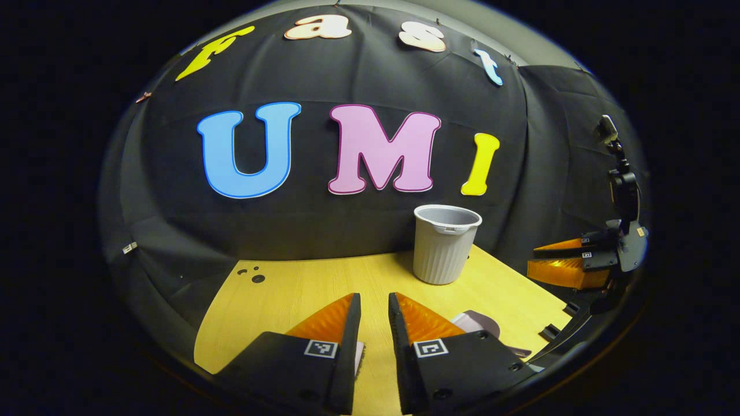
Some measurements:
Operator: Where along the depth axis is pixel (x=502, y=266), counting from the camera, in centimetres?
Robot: Roughly 57.7 cm.
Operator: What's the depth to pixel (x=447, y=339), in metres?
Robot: Roughly 0.065 m.
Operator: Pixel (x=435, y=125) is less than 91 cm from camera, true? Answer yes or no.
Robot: Yes.
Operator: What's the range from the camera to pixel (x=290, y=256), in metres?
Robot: Roughly 0.606 m.
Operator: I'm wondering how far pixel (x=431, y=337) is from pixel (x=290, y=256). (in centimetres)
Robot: Roughly 62.6 cm.
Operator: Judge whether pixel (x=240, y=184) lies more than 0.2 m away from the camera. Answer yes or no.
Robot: Yes.
